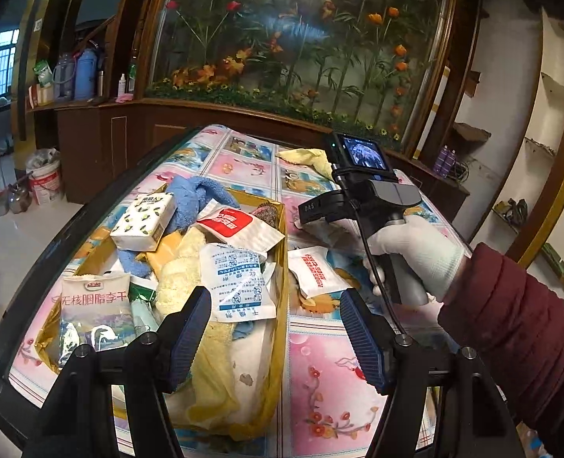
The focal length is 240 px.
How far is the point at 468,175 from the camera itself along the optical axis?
4.823ft

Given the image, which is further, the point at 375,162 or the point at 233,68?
the point at 233,68

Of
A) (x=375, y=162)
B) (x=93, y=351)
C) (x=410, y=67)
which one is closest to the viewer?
(x=93, y=351)

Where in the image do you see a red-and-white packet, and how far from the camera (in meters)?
(234,225), 0.254 meters

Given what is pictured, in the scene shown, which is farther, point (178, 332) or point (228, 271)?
point (228, 271)

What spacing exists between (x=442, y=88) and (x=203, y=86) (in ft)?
5.413

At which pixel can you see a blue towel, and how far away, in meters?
(195, 196), 0.293 meters

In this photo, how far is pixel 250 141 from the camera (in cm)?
69.3

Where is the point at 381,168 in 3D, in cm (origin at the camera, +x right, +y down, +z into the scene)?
(12.3, -7.5, 27.5)

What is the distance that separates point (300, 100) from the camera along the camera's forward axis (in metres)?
1.322

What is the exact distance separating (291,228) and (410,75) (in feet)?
5.145

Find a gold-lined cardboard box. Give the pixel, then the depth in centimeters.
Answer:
(282, 290), 21.3 centimeters

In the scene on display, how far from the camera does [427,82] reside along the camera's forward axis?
119.7cm

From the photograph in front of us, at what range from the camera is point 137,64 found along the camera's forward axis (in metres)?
1.003

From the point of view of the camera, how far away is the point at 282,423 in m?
0.148

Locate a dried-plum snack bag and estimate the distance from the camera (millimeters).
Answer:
(94, 309), 133 millimeters

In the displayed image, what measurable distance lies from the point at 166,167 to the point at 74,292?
335 millimetres

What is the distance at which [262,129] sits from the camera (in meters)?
1.321

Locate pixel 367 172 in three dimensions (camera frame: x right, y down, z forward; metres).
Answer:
(0.097, -0.064, 0.258)

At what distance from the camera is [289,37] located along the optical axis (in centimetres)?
106.9

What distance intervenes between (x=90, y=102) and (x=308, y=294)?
1629mm

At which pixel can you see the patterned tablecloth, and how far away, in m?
[317, 369], 0.199 m

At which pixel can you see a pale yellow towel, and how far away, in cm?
[183, 278], 17.5 cm
